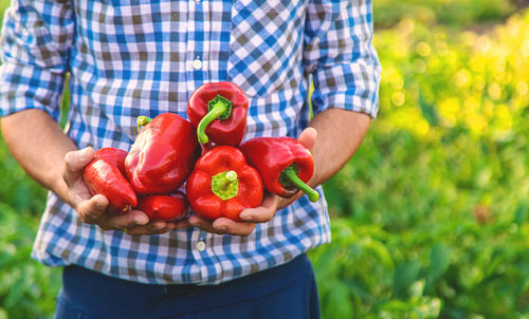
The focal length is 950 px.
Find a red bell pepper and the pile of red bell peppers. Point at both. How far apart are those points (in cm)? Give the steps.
Red bell pepper: at (162, 154), depth ≈ 125.1 cm
Pile of red bell peppers: at (200, 162), depth ≈ 127.0 cm
Gap across the image ≈ 5.0 cm
Depth gap = 127.0 - 125.1 = 1.9 cm
Straight-line distance = √(gap across the image² + depth gap²) = √(5.0² + 1.9²) = 5.3 cm
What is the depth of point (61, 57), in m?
1.42
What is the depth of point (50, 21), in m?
1.37
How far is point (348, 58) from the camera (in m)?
1.44
